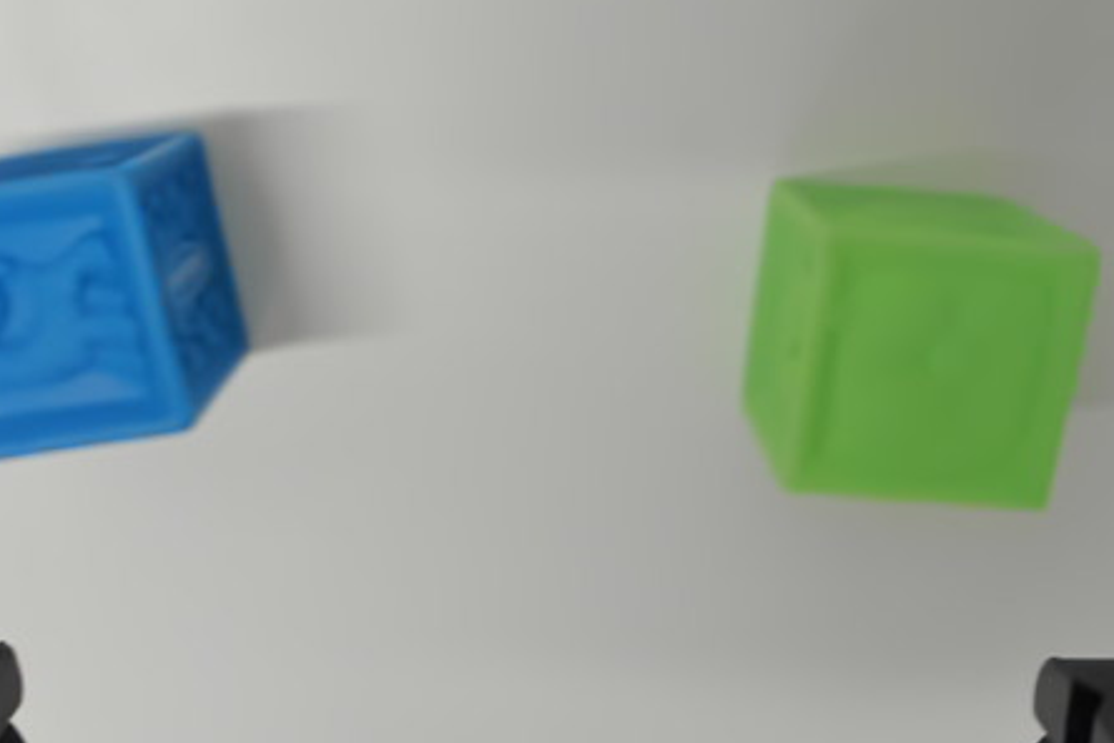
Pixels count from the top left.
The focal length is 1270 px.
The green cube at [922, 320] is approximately 7.0 cm in width.
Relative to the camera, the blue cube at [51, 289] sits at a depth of 24.7 cm.
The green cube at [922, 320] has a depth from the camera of 24.4 cm.
